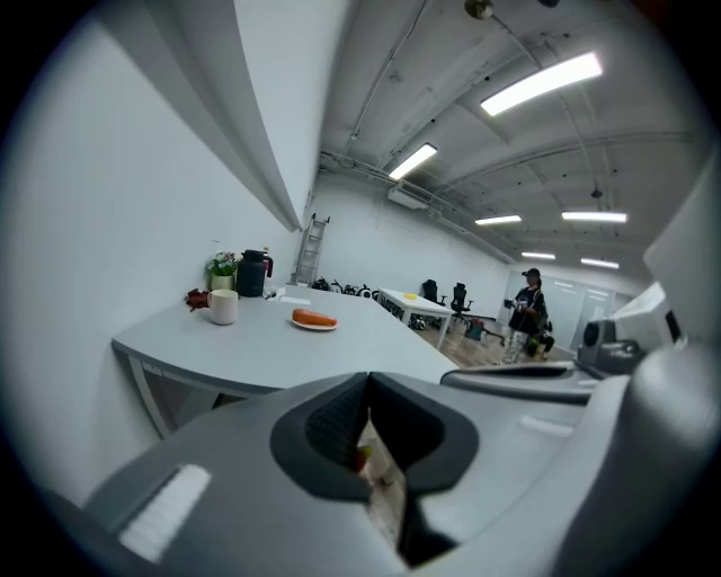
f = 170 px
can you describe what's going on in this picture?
it's a wide fisheye view of a white-walled room with long ceiling lights, seen from behind a gripper. a pale table on the left holds a mug, a dark jug, a small potted plant with flowers and a plate with something orange-brown on it. further back there's a ladder, another table, some black office chairs and a person in dark clothes and a cap.
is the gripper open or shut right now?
the black fingers look closed, with their tips touching.
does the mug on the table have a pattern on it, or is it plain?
it looks plain, just a pale off-white colour.
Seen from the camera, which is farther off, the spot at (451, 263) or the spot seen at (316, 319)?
The spot at (451, 263)
